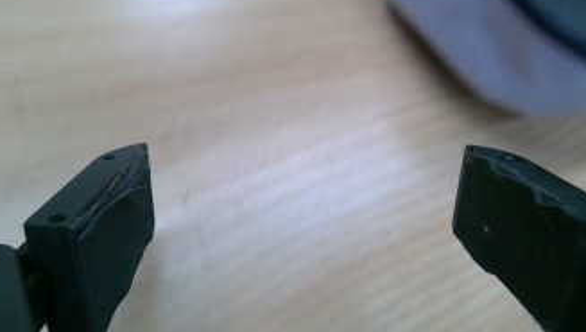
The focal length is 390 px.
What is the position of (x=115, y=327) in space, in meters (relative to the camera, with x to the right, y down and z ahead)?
(-0.050, 0.045, 0.106)

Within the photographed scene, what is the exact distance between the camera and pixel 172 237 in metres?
0.121

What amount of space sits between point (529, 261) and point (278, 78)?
115mm

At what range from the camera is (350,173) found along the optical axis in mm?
149

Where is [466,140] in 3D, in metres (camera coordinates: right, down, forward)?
(0.074, -0.011, 0.173)

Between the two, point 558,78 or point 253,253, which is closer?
point 253,253

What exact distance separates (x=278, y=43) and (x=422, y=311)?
11.8 centimetres

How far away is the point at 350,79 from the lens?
6.69 inches

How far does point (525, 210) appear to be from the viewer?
0.069 meters

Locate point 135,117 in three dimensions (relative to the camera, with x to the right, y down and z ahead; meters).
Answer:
(-0.056, -0.017, 0.135)

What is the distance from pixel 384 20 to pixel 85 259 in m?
0.177

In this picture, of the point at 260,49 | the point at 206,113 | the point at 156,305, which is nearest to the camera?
the point at 156,305

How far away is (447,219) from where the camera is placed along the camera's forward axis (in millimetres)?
152

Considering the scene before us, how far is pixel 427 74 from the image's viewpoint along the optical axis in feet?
0.604

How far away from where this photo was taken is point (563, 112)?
0.524ft

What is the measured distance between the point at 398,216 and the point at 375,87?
5.9 cm

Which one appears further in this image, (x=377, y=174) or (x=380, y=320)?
(x=377, y=174)

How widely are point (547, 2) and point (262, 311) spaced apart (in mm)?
228

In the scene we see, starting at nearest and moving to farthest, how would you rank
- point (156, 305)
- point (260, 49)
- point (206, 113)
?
1. point (156, 305)
2. point (206, 113)
3. point (260, 49)

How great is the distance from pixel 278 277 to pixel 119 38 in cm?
10.9

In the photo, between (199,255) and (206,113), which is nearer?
(199,255)

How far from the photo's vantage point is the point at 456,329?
134mm

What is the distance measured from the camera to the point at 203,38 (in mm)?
158
